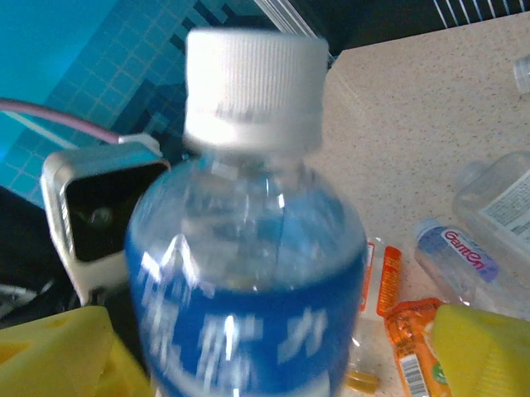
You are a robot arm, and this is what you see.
Going by the picture, should the orange bottle located at x=414, y=348 be shifted right or left to make it more off-centre? Answer: Right.
If the robot exchanged the positions of the orange bottle located at x=414, y=348 and the white cap located at x=252, y=87, would the orange bottle located at x=414, y=348 appear on the left or right of the white cap located at x=252, y=87? Answer: Left.
If a cursor that belongs on the blue-labelled bottle located at x=460, y=252 sat on the white cap located at x=252, y=87 instead, which way would it be off, left or right? Answer: Left.
Would panning the wrist camera slightly right bring the blue-labelled bottle located at x=460, y=252 nearer the image centre? Answer: Yes.
Which has less clearance from the photo's top edge, the blue-labelled bottle located at x=460, y=252 or the white cap located at x=252, y=87? Answer: The white cap.
If the blue-labelled bottle located at x=460, y=252 were picked up and set down right beside the white cap located at x=252, y=87, would it have moved mostly toward the camera or away from the camera? Answer: Toward the camera.
